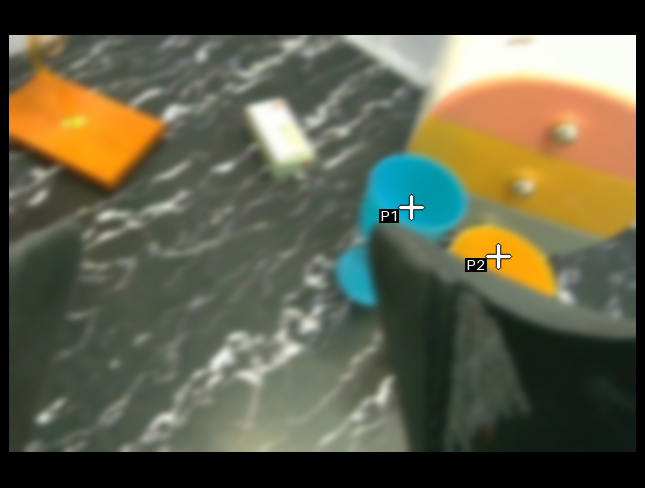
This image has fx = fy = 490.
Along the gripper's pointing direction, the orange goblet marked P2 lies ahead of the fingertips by 125 millimeters.
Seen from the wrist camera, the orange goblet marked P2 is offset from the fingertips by 224 millimeters right.
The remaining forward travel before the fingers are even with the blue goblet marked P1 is 195 millimeters.
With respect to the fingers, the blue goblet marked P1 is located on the right.
